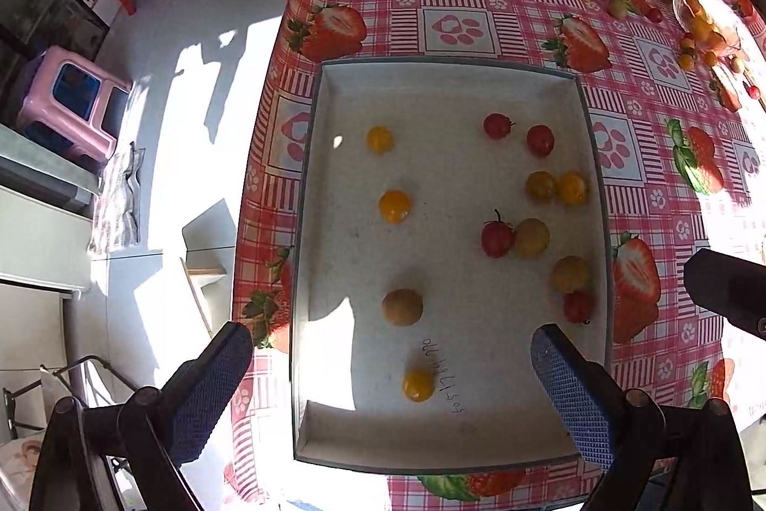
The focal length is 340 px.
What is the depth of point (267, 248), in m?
0.226
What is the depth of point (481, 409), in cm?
20.5
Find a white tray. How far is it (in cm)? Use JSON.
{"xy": [484, 307], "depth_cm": 22.0}
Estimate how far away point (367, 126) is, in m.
0.255
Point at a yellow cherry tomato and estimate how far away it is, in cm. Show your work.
Location: (393, 206)
Edge pixels: (382, 217), (405, 194)
Apparent size = sqrt((405 - 382)^2 + (217 - 194)^2) = 33 px
Physical size ≈ 2.2 cm
Depth = focal length * physical size / apparent size = 340 * 2.2 / 33 = 22.7 cm
